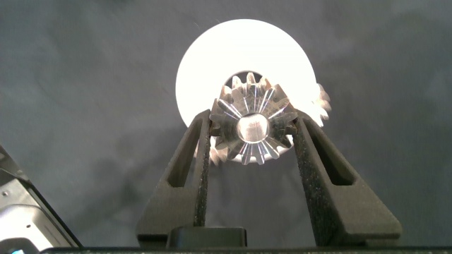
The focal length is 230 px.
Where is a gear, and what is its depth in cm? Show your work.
Position in the image: (253, 113)
Edges: (241, 156), (267, 79)
Span in the image = √((267 - 241)² + (156 - 79)²) = 81 px
Actual span ≈ 4.1 cm
Depth = focal length × actual span / span in the image = 230 × 4.1 / 81 = 11.6 cm
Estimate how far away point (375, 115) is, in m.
0.233
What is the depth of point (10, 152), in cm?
27.6
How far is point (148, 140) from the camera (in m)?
0.260
